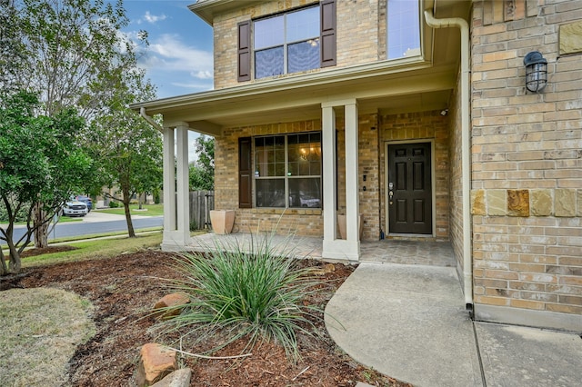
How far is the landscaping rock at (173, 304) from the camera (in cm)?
269.5
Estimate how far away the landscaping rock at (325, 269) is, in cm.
424.2
